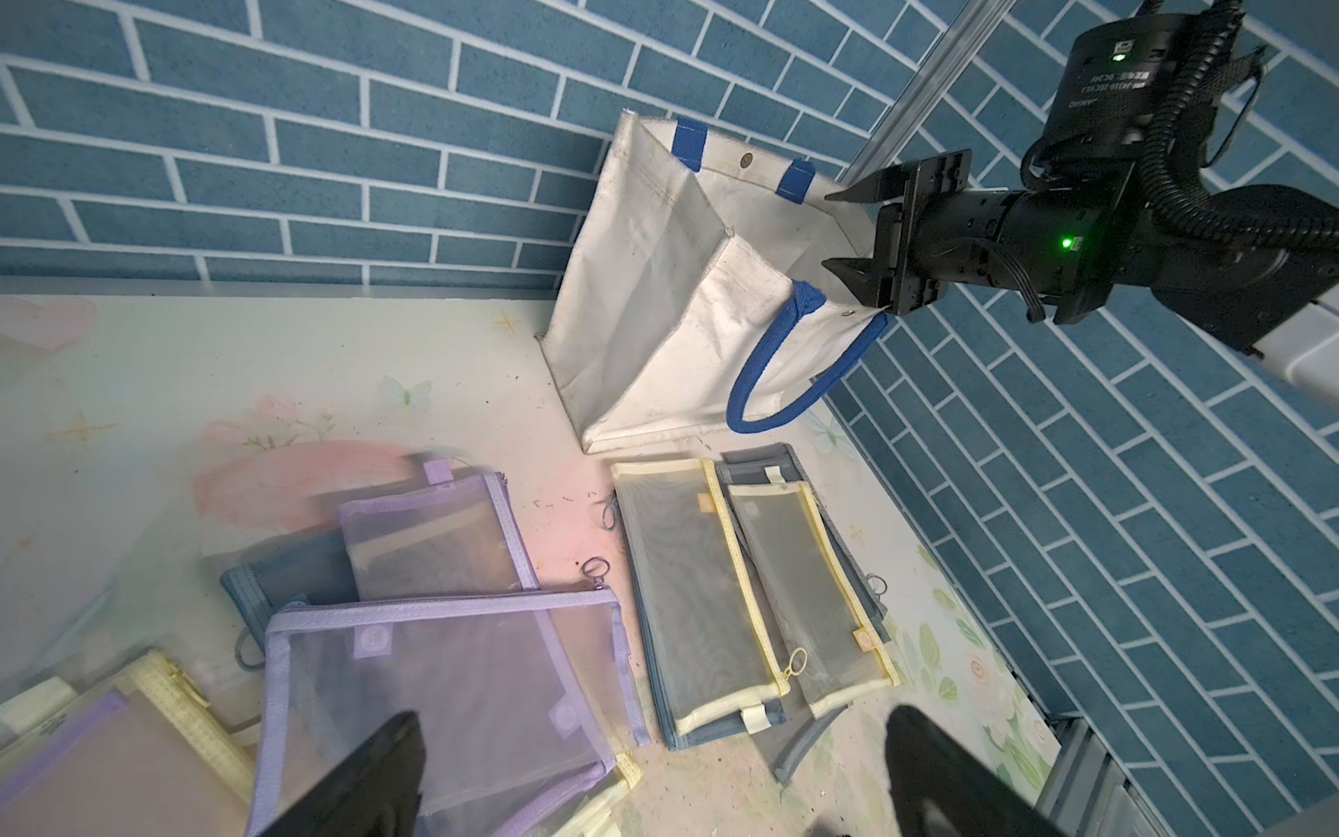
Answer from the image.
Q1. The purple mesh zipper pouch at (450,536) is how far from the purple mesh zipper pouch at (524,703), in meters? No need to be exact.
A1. about 0.13 m

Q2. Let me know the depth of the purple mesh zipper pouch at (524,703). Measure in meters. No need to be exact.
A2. about 0.32 m

